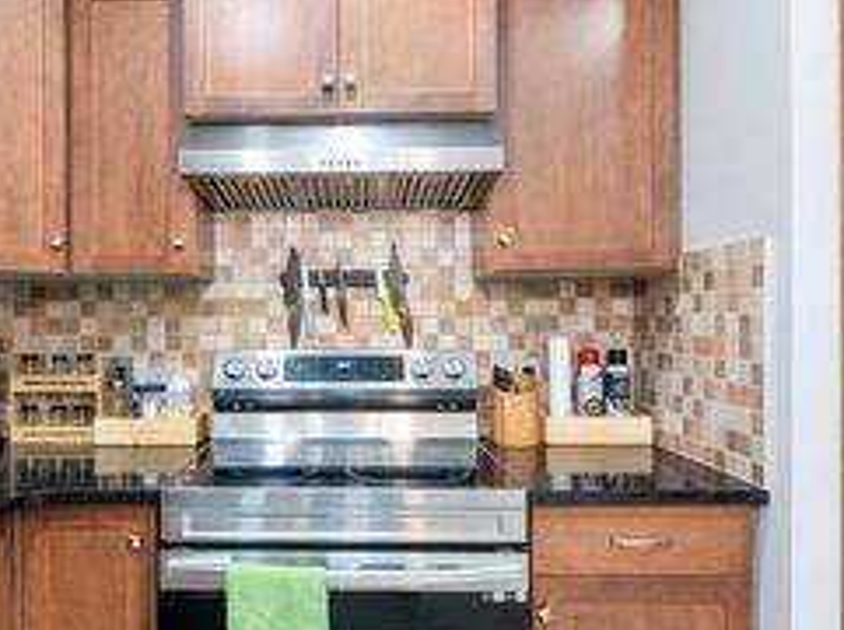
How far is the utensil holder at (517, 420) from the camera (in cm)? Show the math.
Opposite edges: (517, 389), (517, 449)
Actual span across the line of sight ≈ 16.1 cm
Span in the image = 449 - 389 = 60 px
Focal length ≈ 740 px
Depth = focal length * actual span / span in the image = 740 * 16.1 / 60 = 198.6 cm
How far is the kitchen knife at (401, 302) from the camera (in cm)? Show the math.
Opposite edges: (390, 244), (411, 347)
Actual span across the line of sight ≈ 30.7 cm
Span in the image = sqrt((411 - 390)^2 + (347 - 244)^2) = 105 px
Depth = focal length * actual span / span in the image = 740 * 30.7 / 105 = 216.4 cm
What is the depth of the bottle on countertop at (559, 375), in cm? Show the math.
Opposite edges: (561, 334), (561, 416)
Actual span across the line of sight ≈ 22.5 cm
Span in the image = 416 - 334 = 82 px
Depth = focal length * actual span / span in the image = 740 * 22.5 / 82 = 203.0 cm
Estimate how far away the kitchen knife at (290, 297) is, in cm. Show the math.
Opposite edges: (292, 246), (292, 347)
Actual span across the line of sight ≈ 29.9 cm
Span in the image = 347 - 246 = 101 px
Depth = focal length * actual span / span in the image = 740 * 29.9 / 101 = 219.1 cm
